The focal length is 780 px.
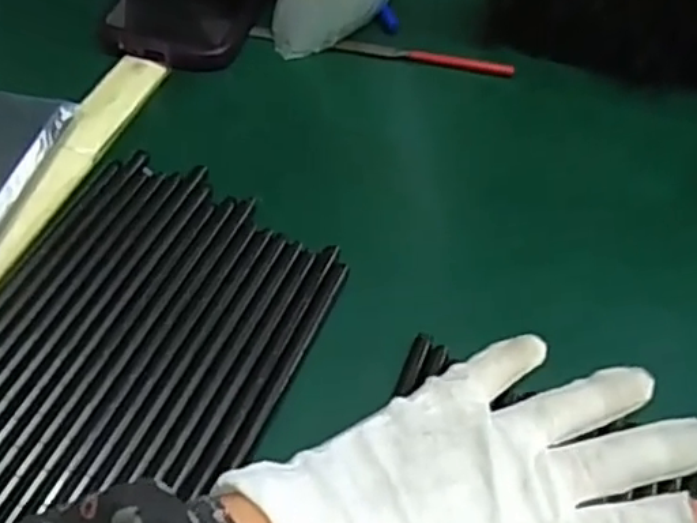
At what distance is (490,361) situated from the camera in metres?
0.30

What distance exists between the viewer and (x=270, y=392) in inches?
12.04

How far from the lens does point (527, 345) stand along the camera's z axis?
12.26 inches

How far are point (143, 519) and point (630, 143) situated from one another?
12.19 inches

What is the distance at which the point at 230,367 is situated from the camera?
31.2cm

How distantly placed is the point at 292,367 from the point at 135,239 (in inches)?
3.96

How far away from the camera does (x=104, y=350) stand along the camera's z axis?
321 mm

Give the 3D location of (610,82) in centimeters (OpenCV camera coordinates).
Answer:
(14.3, -9.8, 41.9)

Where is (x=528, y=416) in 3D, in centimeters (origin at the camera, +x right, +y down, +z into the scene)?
(6.5, 5.5, 27.6)

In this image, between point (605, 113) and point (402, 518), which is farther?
point (605, 113)

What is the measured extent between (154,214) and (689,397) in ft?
0.81

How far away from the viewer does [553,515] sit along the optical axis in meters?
0.25

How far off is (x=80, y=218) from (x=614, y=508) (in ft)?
0.85

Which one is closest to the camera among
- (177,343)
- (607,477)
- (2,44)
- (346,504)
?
(346,504)

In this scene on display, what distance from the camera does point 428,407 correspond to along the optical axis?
275mm

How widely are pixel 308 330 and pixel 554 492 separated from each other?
0.12 m

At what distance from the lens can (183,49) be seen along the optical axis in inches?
16.98

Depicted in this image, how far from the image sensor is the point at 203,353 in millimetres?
317

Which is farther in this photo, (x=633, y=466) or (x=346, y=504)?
(x=633, y=466)

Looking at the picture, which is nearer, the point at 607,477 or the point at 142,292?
the point at 607,477

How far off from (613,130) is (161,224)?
0.24 meters

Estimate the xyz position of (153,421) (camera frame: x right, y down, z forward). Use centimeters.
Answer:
(-7.4, 6.1, 29.8)

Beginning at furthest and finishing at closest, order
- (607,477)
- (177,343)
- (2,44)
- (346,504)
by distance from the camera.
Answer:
(2,44), (177,343), (607,477), (346,504)
